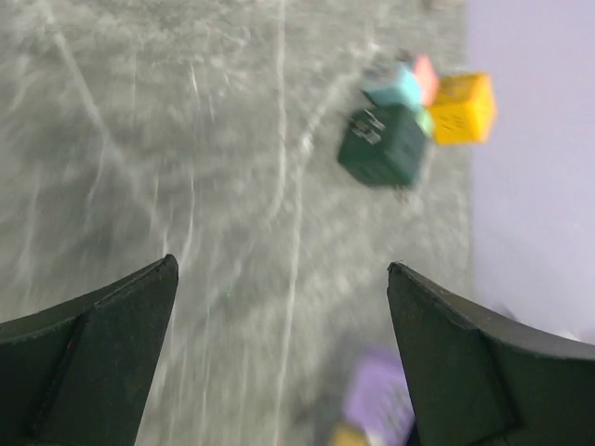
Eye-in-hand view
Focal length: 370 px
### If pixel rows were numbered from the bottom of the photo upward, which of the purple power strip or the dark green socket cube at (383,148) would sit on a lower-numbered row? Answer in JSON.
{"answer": "the purple power strip"}

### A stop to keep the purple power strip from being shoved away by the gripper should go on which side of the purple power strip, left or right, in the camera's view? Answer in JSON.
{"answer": "right"}

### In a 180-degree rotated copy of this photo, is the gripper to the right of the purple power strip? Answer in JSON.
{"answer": "yes"}

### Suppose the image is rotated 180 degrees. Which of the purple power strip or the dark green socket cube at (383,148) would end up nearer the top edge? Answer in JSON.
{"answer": "the purple power strip"}

